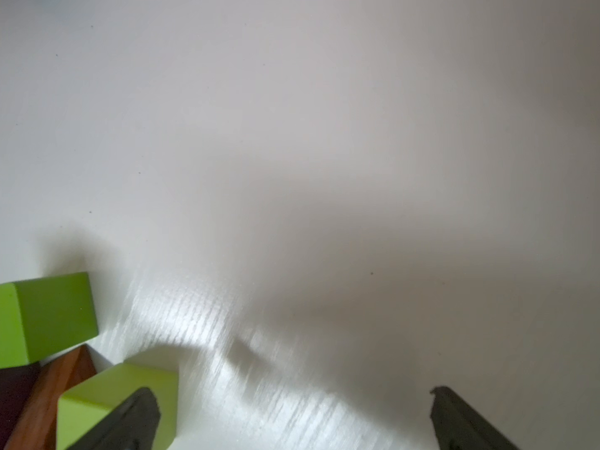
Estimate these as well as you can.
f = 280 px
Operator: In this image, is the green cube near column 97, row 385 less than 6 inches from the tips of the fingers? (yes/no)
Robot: Yes.
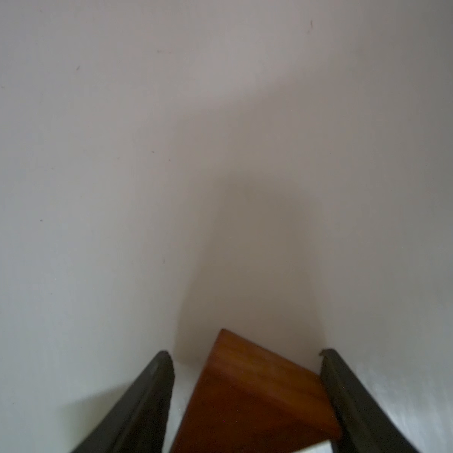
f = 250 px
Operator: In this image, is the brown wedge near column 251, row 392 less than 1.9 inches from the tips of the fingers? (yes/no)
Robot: Yes.
